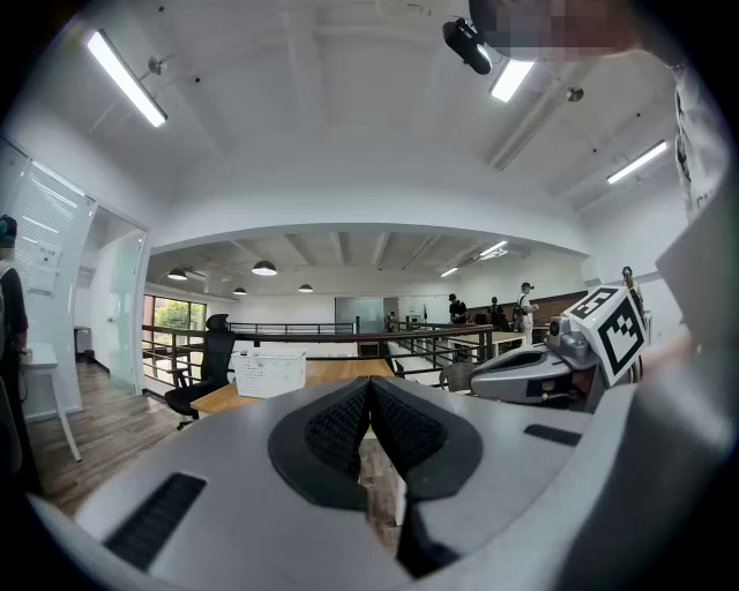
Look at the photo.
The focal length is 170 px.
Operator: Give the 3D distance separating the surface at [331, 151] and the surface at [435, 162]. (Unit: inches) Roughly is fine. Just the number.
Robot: 57
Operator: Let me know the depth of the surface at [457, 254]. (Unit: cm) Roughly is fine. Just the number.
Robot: 578
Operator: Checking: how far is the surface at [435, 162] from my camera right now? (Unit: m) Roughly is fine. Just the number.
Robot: 2.03
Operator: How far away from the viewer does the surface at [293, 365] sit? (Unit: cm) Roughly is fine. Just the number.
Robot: 76
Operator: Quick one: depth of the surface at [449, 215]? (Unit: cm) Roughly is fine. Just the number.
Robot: 191
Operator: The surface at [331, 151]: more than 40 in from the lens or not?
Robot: yes
